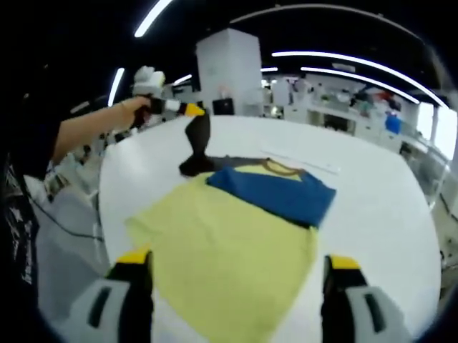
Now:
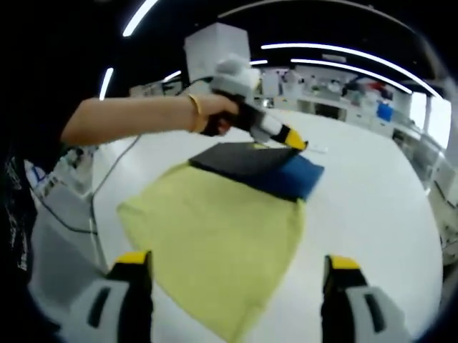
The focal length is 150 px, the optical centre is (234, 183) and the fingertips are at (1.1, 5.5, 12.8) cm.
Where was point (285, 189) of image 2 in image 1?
[297, 213]
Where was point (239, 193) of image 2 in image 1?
[252, 215]
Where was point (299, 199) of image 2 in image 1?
[312, 227]
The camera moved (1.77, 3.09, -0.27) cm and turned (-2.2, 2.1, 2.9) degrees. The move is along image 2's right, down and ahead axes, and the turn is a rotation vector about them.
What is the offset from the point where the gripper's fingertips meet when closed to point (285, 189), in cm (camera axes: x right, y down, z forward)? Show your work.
Same point in image 1: (297, 213)
Lens distortion: too large to triangulate
Estimated depth ≈ 27.3 cm
Right of the camera ≈ 9.5 cm
Down from the camera ≈ 1.1 cm
Offset = (right, down, depth) − fingertips = (9.5, 1.1, 27.3) − (1.1, 5.5, 12.8) = (8.4, -4.4, 14.5) cm
If I closed now, would that point be between the fingertips? no
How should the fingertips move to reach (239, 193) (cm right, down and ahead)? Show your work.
Same point in image 1: (252, 215)
Lens distortion: too large to triangulate
Estimated depth ≈ 28.9 cm
Right of the camera = (x − centre x) × depth ÷ focal length = (239 − 234) × 28.9 ÷ 150 = 1.0 cm
Down from the camera = (y − centre y) × depth ÷ focal length = (193 − 183) × 28.9 ÷ 150 = 1.9 cm
Offset = (right, down, depth) − fingertips = (1.0, 1.9, 28.9) − (1.1, 5.5, 12.8) = (-0.1, -3.6, 16.1) cm
If I closed now, would that point be between the fingertips? no
